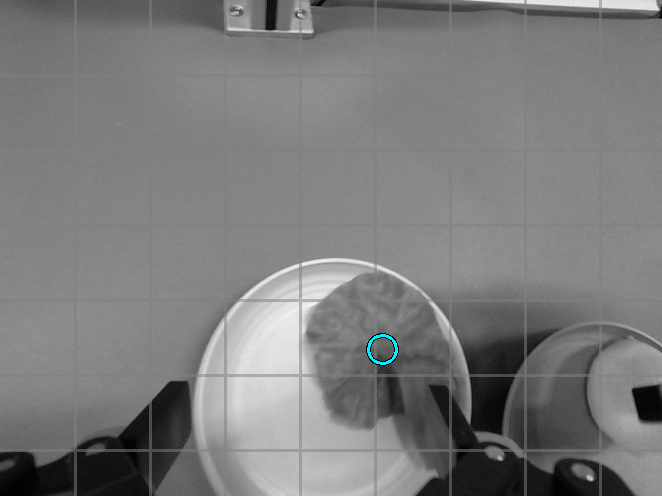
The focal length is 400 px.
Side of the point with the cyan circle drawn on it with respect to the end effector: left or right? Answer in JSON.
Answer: {"estimate": "right"}
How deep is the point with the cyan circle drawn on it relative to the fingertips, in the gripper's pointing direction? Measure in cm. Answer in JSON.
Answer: {"estimate_cm": 14.1}
